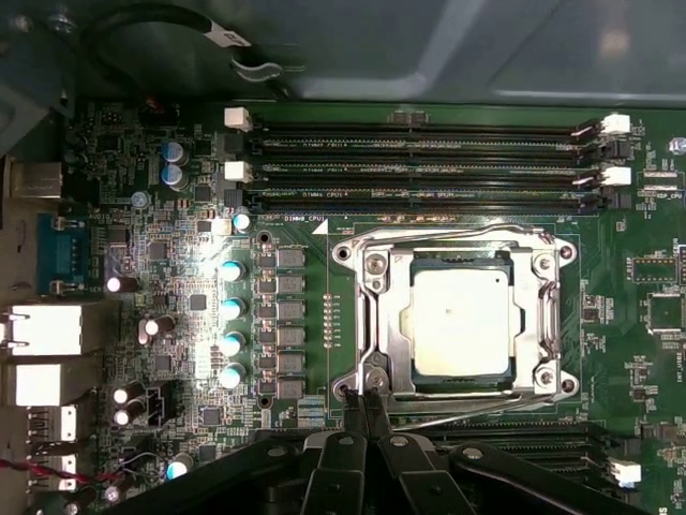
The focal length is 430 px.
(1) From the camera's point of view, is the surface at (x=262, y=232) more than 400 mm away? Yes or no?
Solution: no
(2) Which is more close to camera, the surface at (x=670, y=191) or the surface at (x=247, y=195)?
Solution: That's the surface at (x=247, y=195).
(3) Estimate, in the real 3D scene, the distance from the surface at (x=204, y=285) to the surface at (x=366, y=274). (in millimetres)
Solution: They're about 67 mm apart.
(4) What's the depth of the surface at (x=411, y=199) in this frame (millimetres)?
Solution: About 178 mm from the camera.
